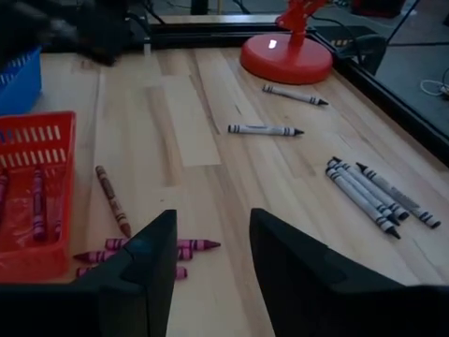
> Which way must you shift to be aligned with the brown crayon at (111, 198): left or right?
Left, judging by the image.
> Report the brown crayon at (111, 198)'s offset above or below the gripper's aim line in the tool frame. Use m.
Move 0.068 meters down.
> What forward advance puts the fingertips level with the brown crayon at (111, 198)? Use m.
0.158 meters in the pointing direction.
